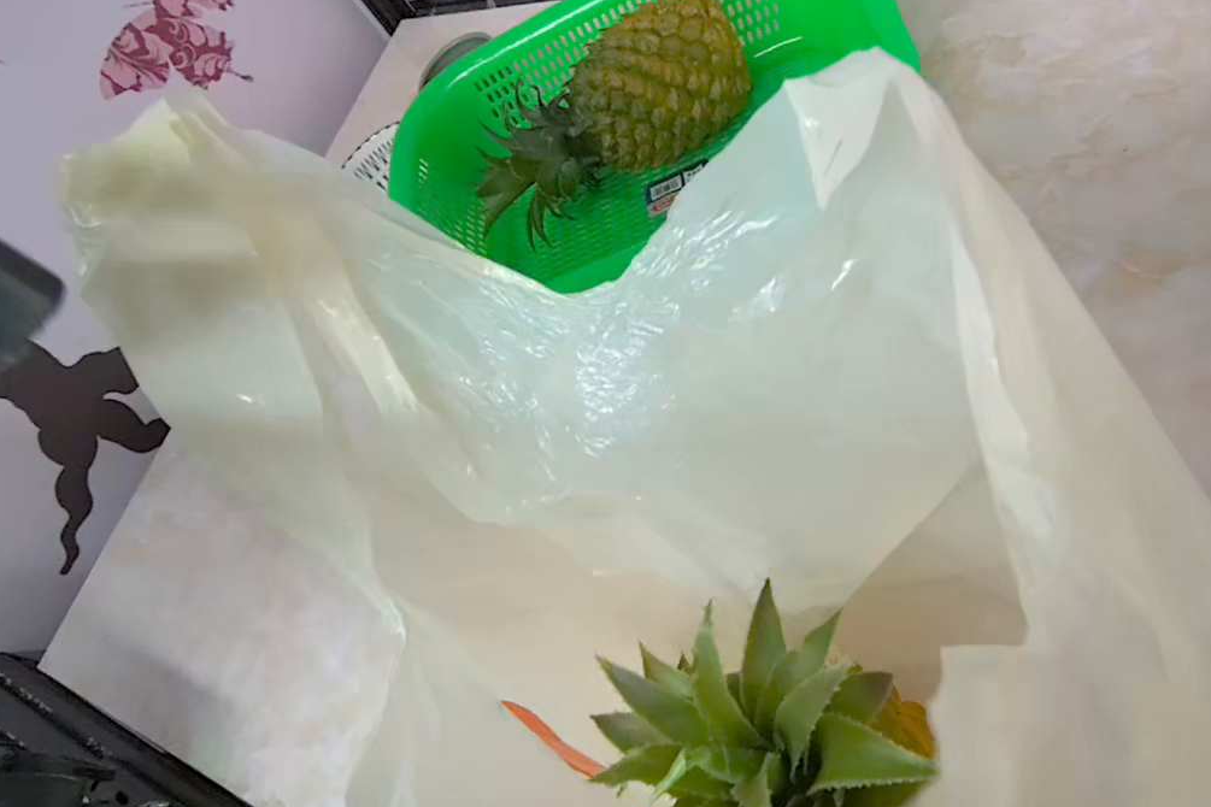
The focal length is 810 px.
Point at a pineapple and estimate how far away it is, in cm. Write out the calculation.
Position in the image: (659, 88)
Opposite edges: (480, 193), (735, 35)
Size in pixels = sqrt((735 - 480)^2 + (193 - 35)^2) = 300 px
Physical size ≈ 22.3 cm
Distance from the camera = focal length * physical size / size in pixels = 810 * 22.3 / 300 = 60.2 cm
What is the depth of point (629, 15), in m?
0.587
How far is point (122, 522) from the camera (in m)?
0.731
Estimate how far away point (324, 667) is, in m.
0.570
